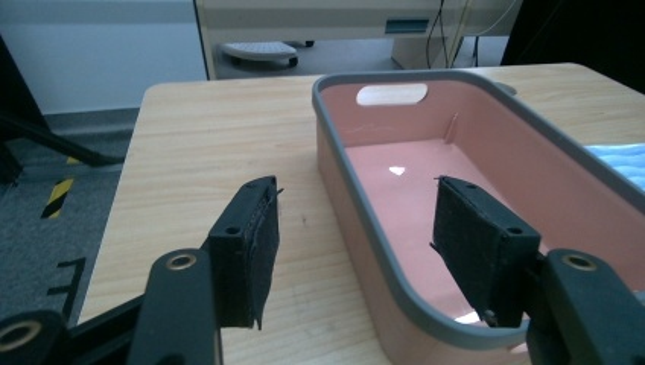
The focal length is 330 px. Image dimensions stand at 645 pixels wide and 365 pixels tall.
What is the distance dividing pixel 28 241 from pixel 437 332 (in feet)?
4.016

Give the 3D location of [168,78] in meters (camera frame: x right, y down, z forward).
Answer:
(-0.632, -0.426, 1.341)

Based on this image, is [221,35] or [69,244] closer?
[69,244]

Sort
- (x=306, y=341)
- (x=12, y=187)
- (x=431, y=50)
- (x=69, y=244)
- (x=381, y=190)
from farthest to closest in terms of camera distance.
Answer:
(x=431, y=50)
(x=12, y=187)
(x=69, y=244)
(x=381, y=190)
(x=306, y=341)

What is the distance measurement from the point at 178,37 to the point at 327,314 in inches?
52.25

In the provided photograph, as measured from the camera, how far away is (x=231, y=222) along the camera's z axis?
7.4 centimetres

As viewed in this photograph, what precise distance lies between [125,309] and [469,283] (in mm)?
77

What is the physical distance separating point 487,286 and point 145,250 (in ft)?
0.889

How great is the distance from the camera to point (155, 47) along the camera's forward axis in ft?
4.105

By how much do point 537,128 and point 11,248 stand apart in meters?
1.276

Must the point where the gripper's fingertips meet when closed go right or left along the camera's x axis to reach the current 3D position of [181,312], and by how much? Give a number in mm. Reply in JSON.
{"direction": "left", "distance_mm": 32}

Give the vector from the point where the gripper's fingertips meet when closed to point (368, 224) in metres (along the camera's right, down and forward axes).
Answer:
(0.017, 0.017, 0.078)

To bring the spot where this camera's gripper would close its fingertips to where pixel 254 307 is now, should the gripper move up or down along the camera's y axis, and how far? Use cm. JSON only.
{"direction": "down", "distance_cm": 2.1}

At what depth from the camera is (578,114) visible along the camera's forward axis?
0.494 m

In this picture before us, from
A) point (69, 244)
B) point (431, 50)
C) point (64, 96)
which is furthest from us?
point (431, 50)

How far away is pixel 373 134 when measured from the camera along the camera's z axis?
38.5 cm

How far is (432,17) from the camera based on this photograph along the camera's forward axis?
1.502 metres

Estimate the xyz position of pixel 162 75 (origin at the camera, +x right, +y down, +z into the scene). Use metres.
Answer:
(-0.649, -0.434, 1.325)

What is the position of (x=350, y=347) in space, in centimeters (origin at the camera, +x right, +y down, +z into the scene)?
(1.9, 11.1, 22.2)

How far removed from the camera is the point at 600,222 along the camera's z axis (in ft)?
0.807

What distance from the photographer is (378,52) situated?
2.183m

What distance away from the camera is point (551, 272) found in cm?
6.2

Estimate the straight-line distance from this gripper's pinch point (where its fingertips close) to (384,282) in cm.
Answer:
9.4

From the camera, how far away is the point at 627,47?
108.5cm

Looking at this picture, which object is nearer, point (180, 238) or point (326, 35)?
point (180, 238)

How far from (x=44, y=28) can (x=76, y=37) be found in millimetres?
87

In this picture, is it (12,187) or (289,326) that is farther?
(12,187)
